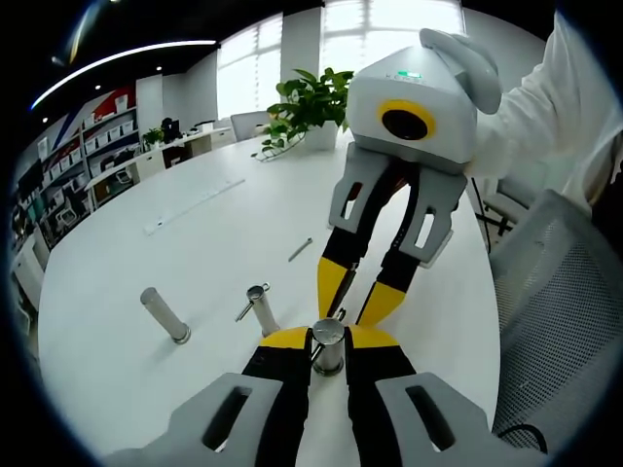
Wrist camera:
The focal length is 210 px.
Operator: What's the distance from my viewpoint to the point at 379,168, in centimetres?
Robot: 12.9
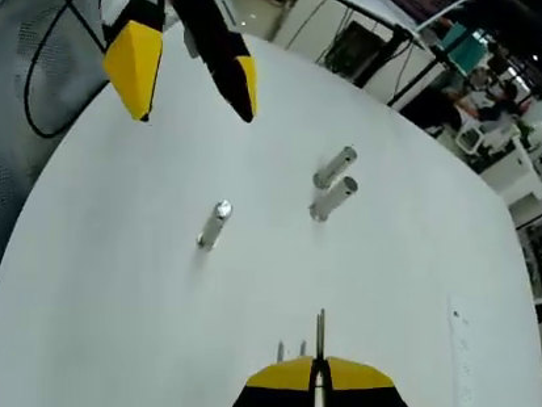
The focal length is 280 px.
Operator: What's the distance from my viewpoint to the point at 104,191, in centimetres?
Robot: 23.6
